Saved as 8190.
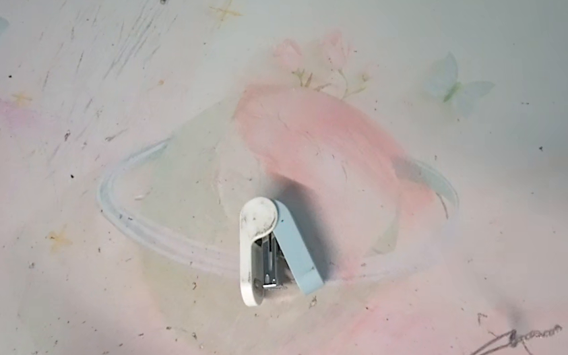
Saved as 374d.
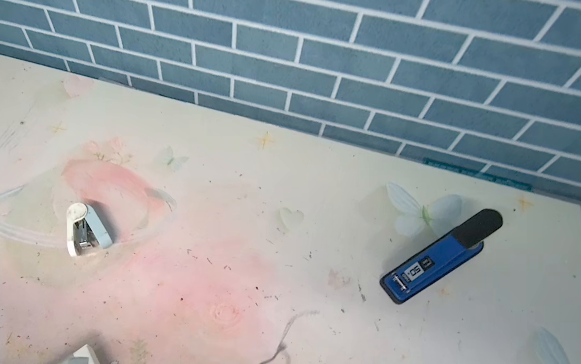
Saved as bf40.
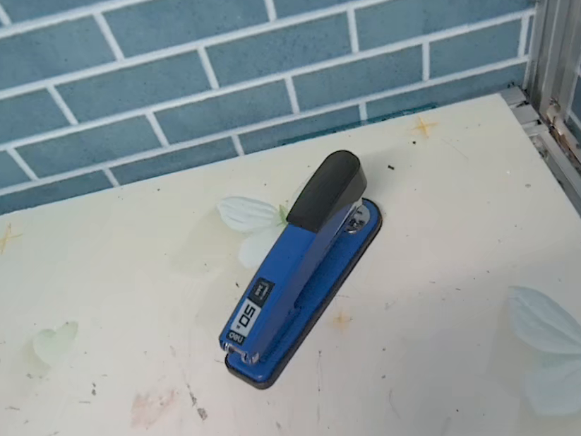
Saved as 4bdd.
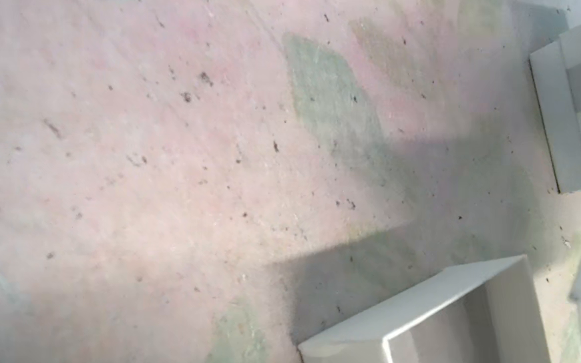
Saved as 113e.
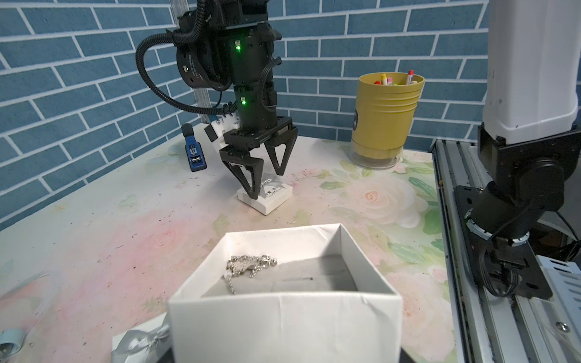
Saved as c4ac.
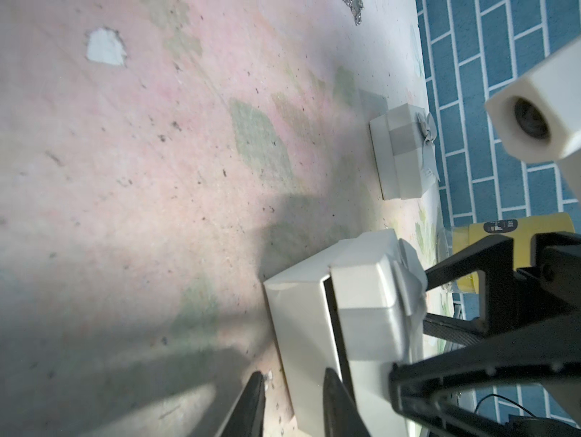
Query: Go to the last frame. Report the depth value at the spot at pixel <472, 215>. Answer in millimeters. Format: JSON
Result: {"result_mm": 502}
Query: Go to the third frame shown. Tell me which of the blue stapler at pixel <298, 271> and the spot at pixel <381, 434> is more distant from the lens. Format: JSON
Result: {"result": "blue stapler at pixel <298, 271>"}
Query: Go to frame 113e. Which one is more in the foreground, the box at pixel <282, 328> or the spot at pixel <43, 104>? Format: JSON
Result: {"result": "box at pixel <282, 328>"}
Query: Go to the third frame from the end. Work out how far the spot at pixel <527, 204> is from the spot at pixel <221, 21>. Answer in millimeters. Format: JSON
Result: {"result_mm": 160}
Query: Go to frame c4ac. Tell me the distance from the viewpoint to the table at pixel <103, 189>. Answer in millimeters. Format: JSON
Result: {"result_mm": 70}
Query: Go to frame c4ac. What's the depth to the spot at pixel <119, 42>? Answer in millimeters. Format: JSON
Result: {"result_mm": 78}
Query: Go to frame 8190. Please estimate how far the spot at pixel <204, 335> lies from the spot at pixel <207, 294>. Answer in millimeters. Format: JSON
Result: {"result_mm": 27}
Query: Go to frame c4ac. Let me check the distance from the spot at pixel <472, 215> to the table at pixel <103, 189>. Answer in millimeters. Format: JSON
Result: {"result_mm": 610}
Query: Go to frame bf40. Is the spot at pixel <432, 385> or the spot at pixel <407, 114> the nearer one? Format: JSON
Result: {"result": "spot at pixel <432, 385>"}
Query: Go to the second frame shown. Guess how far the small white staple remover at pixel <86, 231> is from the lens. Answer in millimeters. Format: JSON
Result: {"result_mm": 421}
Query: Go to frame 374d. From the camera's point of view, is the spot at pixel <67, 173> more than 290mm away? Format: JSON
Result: {"result": true}
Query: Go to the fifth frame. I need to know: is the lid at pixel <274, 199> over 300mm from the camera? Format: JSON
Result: {"result": true}
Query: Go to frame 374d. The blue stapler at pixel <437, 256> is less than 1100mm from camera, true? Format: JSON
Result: {"result": true}
